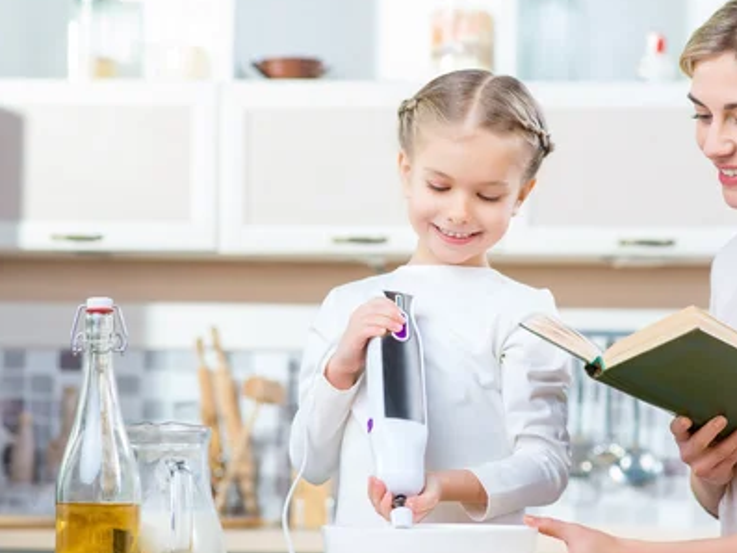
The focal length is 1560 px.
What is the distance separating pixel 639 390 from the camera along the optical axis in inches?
62.1

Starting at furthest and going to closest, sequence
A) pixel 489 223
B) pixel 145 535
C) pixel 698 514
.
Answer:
pixel 698 514
pixel 489 223
pixel 145 535

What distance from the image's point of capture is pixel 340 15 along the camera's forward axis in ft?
13.5

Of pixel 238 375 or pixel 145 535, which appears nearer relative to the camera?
pixel 145 535

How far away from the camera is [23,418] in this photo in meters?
4.06

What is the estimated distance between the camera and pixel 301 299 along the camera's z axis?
407 centimetres

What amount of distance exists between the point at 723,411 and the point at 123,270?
2702mm

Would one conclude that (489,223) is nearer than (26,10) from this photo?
Yes

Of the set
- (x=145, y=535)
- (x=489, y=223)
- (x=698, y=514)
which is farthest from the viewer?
(x=698, y=514)

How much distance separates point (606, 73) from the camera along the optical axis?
4026 millimetres

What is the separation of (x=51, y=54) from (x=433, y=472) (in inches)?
107

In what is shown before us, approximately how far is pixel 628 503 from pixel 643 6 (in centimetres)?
129

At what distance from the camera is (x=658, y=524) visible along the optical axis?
3.57 meters

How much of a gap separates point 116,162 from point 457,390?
212 cm

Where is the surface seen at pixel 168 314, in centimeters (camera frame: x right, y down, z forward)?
(-52, 10, 409)

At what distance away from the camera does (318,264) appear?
4.07m

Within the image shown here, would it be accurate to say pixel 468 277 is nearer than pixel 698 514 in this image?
Yes

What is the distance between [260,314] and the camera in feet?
13.4

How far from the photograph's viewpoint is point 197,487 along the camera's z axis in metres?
1.56

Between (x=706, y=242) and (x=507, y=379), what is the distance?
6.26 ft

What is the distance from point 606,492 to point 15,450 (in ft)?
4.98

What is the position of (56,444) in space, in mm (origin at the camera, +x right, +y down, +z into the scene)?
(-800, 432, 4031)

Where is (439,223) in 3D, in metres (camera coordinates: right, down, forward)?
(0.08, -0.06, 1.86)
